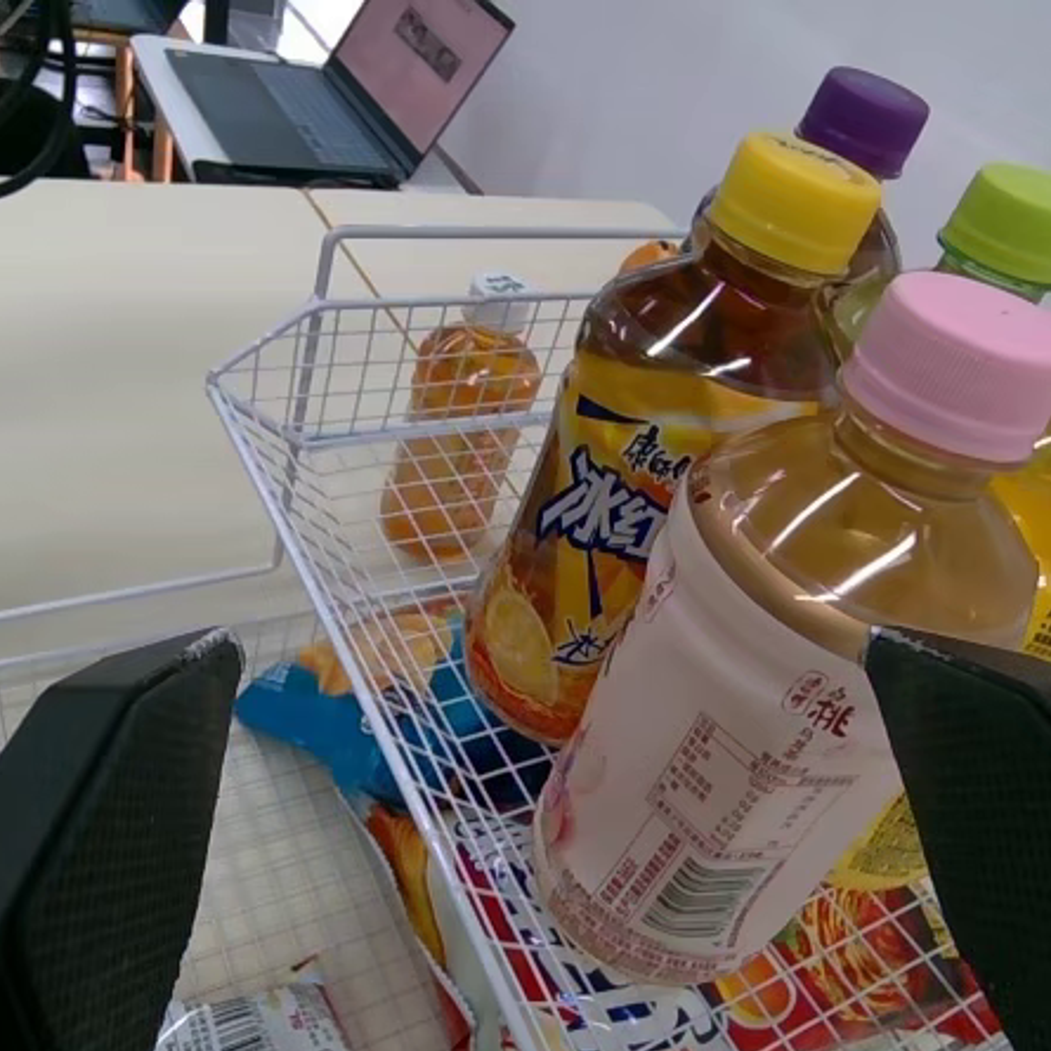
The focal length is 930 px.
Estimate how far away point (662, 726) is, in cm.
16.7
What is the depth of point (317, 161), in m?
1.10
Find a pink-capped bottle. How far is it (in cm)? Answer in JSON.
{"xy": [723, 768], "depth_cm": 15.9}
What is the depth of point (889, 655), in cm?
10.0
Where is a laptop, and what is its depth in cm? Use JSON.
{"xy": [355, 119], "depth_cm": 122.6}
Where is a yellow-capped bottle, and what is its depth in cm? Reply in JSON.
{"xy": [702, 348], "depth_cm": 18.3}
